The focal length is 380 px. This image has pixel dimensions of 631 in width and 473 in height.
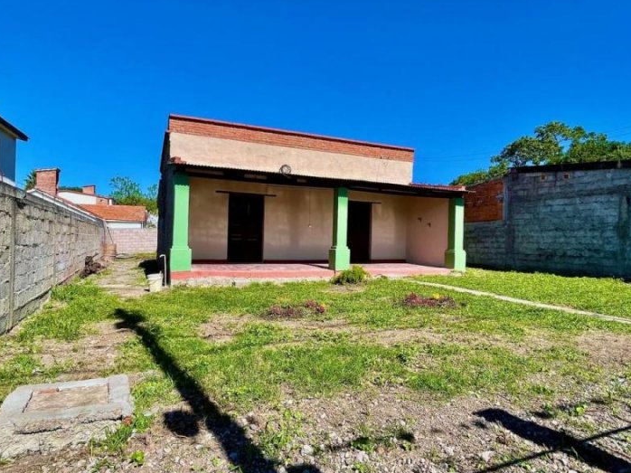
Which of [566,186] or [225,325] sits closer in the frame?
[225,325]

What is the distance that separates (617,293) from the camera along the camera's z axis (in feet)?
27.8

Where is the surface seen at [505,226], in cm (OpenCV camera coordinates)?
(711, -37, 1416)

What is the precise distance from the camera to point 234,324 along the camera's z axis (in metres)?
5.47

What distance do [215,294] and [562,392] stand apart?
6365 mm

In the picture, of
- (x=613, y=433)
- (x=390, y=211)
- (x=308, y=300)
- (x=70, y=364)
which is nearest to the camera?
(x=613, y=433)

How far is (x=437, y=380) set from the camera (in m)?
3.38

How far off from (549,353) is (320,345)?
100 inches

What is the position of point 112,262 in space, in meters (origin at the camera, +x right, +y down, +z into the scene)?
(-8.87, 1.15, 16.94)

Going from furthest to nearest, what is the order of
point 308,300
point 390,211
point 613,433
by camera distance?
1. point 390,211
2. point 308,300
3. point 613,433

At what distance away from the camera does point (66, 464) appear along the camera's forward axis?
2.21 meters

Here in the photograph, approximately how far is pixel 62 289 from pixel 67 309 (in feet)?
5.32

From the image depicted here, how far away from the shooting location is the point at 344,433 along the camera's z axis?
8.29 ft

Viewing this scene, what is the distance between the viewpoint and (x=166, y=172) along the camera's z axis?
12663mm

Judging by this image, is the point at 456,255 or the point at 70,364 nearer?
the point at 70,364

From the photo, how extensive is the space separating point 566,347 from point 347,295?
430cm

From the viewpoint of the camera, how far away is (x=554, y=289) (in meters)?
8.97

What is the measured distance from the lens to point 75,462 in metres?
2.22

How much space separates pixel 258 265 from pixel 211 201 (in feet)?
8.27

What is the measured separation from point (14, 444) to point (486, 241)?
50.2ft

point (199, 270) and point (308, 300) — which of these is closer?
point (308, 300)

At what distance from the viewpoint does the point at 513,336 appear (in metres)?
4.86

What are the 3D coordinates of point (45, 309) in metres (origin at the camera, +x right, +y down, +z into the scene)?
(-4.30, 1.17, 6.20)
